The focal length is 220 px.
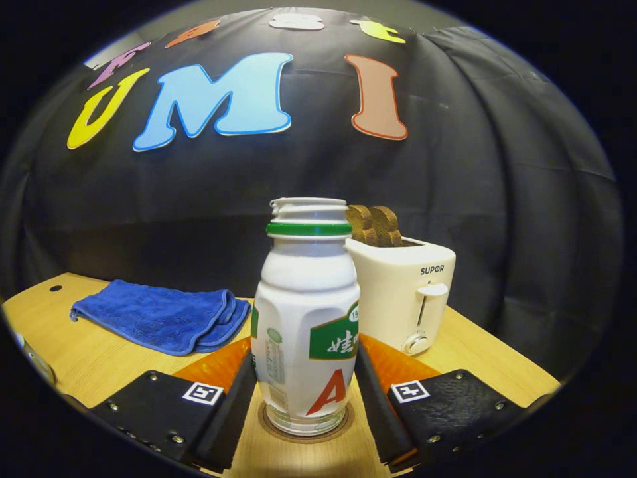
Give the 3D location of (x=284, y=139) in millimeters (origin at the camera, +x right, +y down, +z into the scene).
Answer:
(-63, -219, 365)

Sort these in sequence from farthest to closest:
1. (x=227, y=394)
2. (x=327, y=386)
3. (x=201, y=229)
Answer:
(x=201, y=229) → (x=327, y=386) → (x=227, y=394)

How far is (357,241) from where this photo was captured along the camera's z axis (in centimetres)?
26.0

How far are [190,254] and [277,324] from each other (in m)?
0.379

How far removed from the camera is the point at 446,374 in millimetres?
65

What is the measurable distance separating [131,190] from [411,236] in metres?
0.652

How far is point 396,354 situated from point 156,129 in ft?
1.849

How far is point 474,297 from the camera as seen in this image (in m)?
0.468

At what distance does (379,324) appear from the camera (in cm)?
20.2

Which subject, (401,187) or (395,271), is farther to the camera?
(401,187)

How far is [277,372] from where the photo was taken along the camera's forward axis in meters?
0.086

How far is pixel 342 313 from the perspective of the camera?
0.086 m

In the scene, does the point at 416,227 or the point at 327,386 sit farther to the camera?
the point at 416,227

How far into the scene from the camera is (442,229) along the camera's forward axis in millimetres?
456

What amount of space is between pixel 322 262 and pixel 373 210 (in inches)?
8.94

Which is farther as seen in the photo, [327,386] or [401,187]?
[401,187]

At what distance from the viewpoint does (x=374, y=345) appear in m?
0.113

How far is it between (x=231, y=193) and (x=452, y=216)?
505 mm

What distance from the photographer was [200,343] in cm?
23.1

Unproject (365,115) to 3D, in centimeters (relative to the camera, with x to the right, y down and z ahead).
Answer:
(10.9, -31.1, 38.9)

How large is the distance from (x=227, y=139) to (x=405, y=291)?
16.18 inches

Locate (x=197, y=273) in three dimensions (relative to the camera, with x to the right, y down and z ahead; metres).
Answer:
(-0.253, 0.082, 0.385)

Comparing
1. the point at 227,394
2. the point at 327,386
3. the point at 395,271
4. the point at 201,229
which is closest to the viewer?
the point at 227,394
